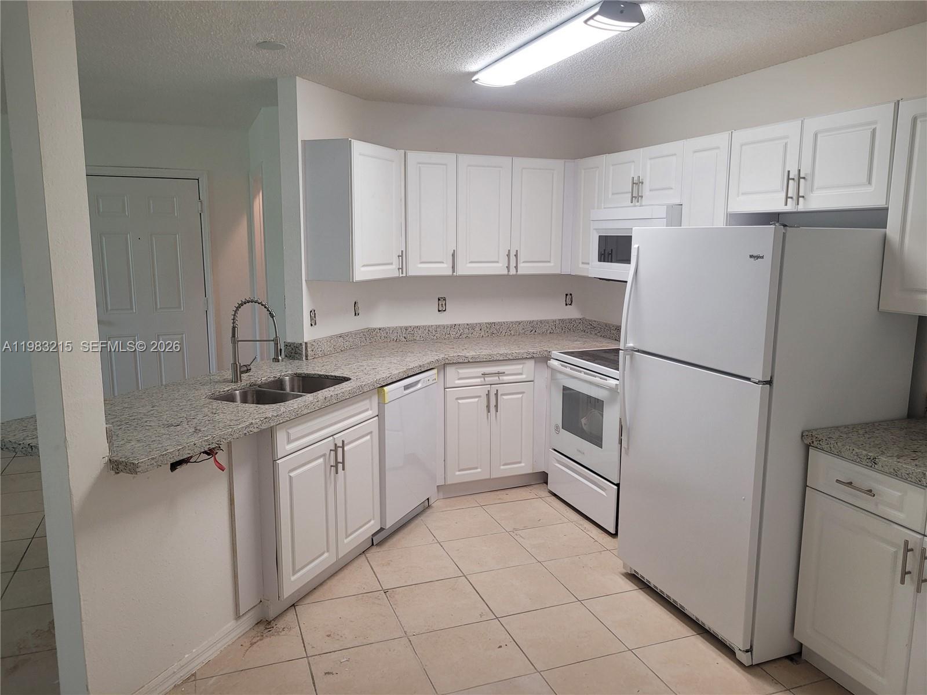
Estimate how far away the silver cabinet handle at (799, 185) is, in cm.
288.1
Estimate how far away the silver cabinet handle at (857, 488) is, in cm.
239.3
